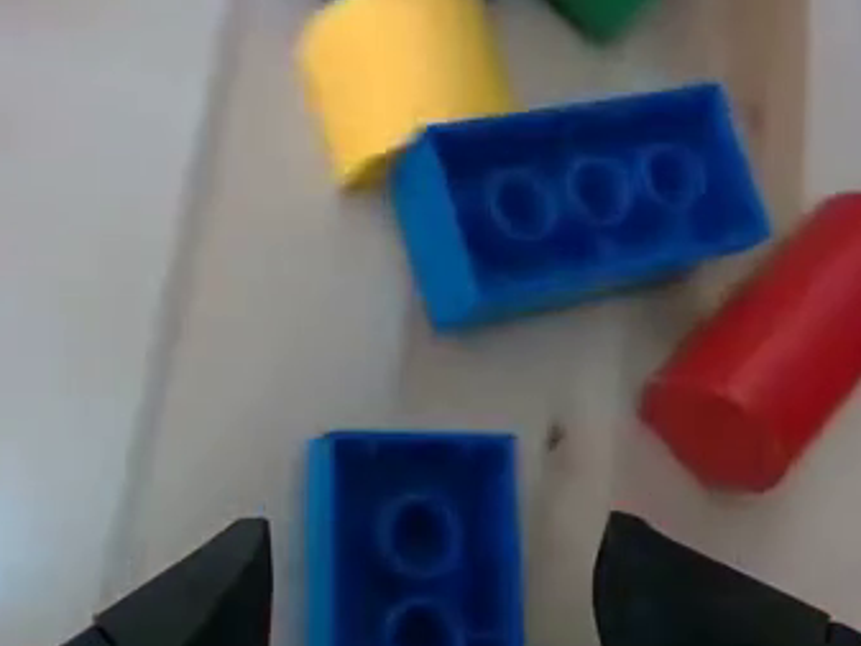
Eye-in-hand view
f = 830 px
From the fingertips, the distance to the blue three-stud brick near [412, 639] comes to 2 cm.
